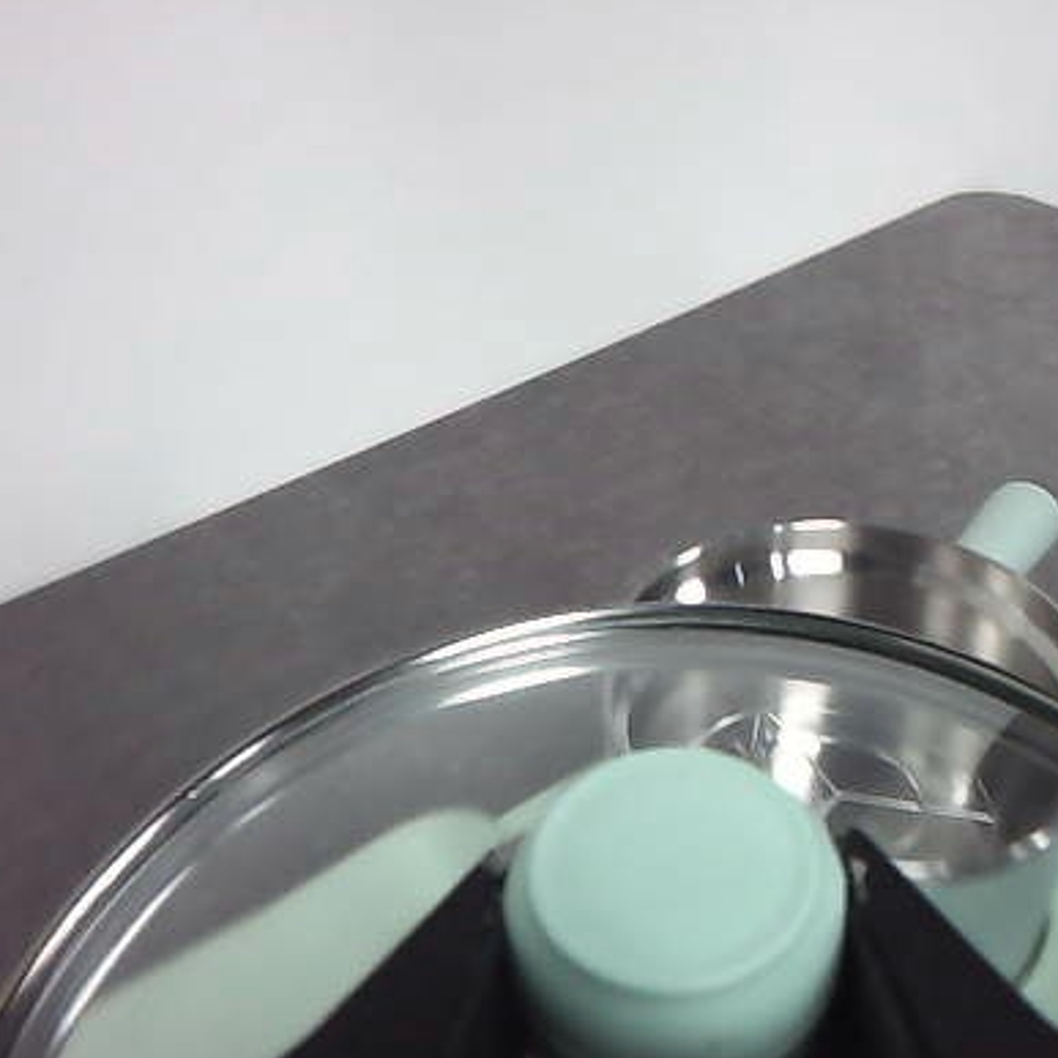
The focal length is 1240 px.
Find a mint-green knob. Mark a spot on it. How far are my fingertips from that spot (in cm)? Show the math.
Where the fingertips would meet: at (686, 882), depth ≈ 12.3 cm
Mint-green knob: at (676, 889), depth ≈ 10.7 cm
Ahead = object depth - fingertip depth = 10.7 - 12.3 = -1.6 cm
Right of the fingertips ≈ -0.1 cm
Down from the fingertips ≈ -0.3 cm
Total distance = sqrt(ahead^2 + right^2 + down^2) = sqrt((-1.6)^2 + (-0.1)^2 + (-0.3)^2) = 1.6 cm
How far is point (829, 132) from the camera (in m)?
0.866
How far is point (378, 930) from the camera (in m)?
0.170
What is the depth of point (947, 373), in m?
0.795
